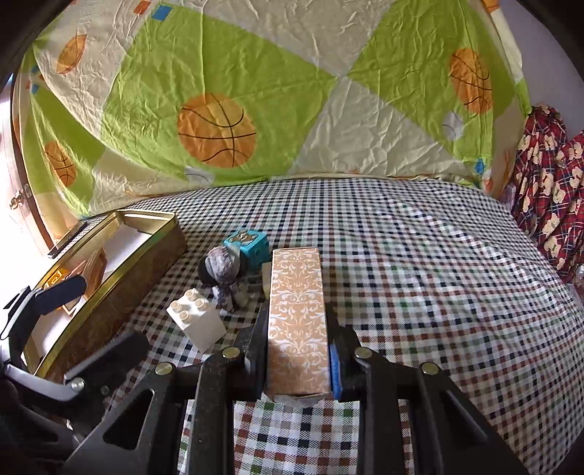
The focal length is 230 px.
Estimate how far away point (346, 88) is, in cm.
31.3
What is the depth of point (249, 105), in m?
0.332
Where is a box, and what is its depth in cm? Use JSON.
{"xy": [296, 373], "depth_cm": 7.6}
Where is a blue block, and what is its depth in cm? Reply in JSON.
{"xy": [254, 243], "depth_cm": 23.2}
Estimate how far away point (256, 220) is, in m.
0.331
